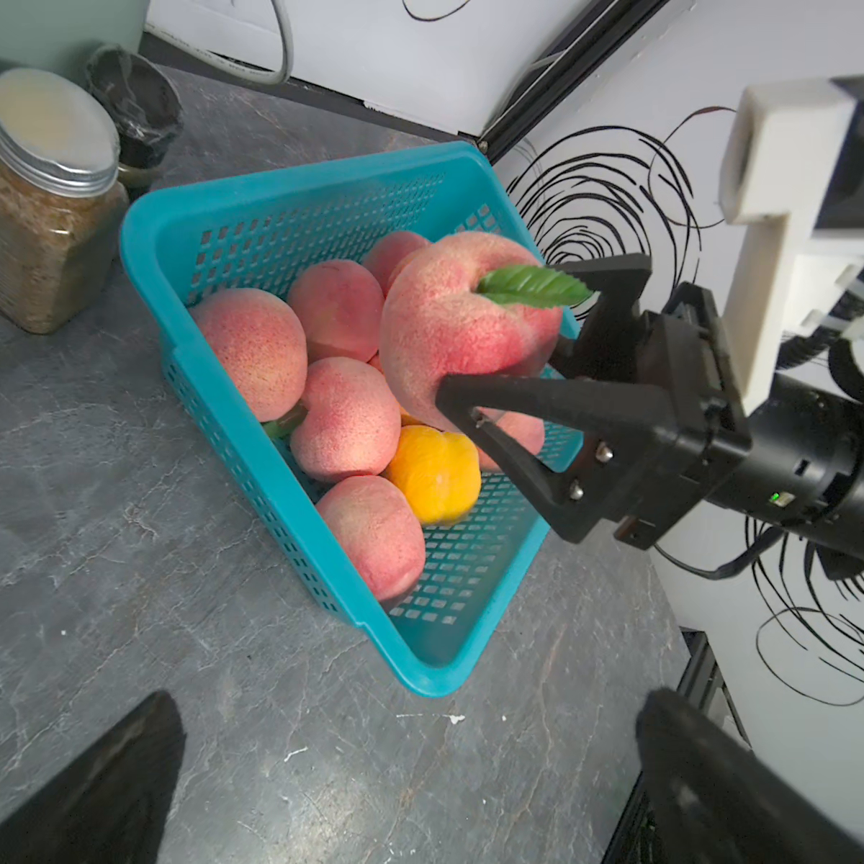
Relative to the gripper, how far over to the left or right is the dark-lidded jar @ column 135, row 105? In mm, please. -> left by 123
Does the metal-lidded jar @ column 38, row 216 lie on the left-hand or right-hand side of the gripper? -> left
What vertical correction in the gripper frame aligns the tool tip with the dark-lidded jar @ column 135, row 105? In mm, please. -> up by 115
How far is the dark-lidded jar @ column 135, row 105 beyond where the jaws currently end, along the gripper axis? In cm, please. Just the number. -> 19.5
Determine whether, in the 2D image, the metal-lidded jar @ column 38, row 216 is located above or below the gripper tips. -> above
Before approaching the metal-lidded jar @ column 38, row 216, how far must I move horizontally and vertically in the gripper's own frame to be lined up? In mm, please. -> left by 150; up by 74
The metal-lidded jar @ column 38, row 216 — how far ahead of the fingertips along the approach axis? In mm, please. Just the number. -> 151
